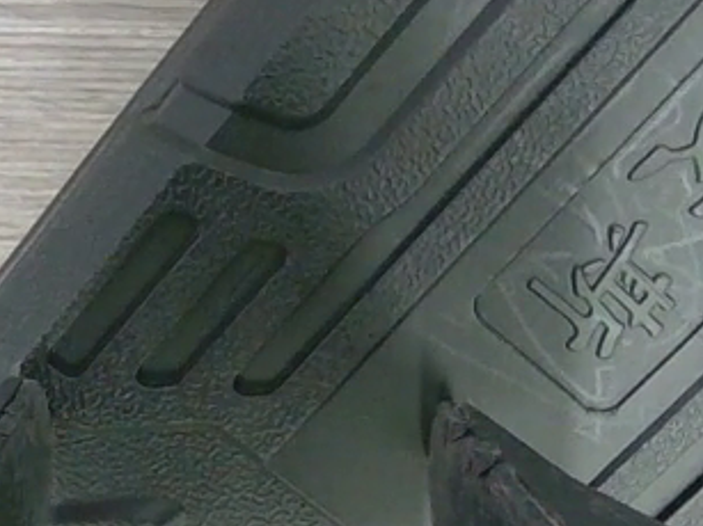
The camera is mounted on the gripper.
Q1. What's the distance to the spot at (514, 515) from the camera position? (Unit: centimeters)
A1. Approximately 9.7 centimeters

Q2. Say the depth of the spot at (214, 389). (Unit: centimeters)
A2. Approximately 14.5 centimeters

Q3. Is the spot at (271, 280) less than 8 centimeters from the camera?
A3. No

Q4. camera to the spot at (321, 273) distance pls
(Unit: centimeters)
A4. Approximately 14.2 centimeters

